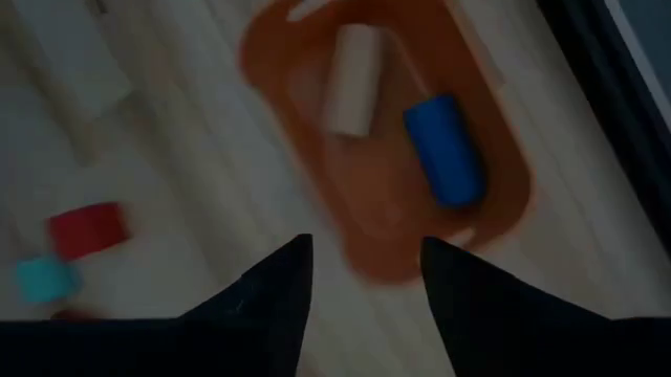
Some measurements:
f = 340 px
Would a small pan to the left move the orange bin at x=493, y=125 closer to the edge of the picture? Answer: Yes
If the image were displayed upside down on a monitor, which of the blue bar at x=444, y=149 or the pale wooden-looking bar at x=351, y=80 would a viewer see further down the screen? Answer: The pale wooden-looking bar
Cropping away the lower part of the picture bit by bit, which of the blue bar at x=444, y=149 or the pale wooden-looking bar at x=351, y=80 is the last to remain? Answer: The pale wooden-looking bar
